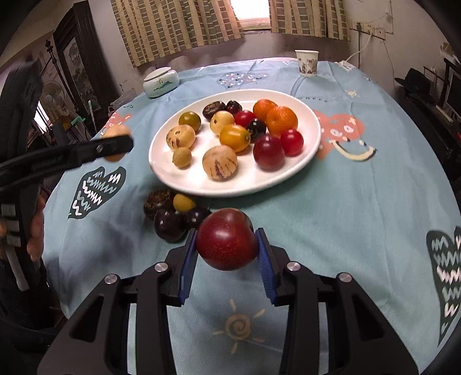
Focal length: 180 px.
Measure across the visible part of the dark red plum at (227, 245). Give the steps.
Real size ≈ 4.0 cm
Endpoints: (213, 212), (238, 269)
Size in pixels = √((238 − 213)² + (269 − 212)²) = 62 px
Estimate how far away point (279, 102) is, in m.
0.281
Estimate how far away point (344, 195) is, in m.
0.171
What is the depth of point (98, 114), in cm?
128.1
